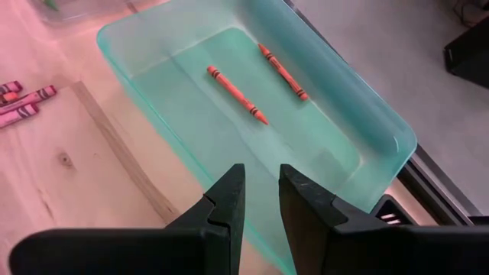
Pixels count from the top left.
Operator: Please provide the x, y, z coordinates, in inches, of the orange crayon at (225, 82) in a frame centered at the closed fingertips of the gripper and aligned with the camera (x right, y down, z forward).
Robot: (-1.2, -3.0, 6.6)
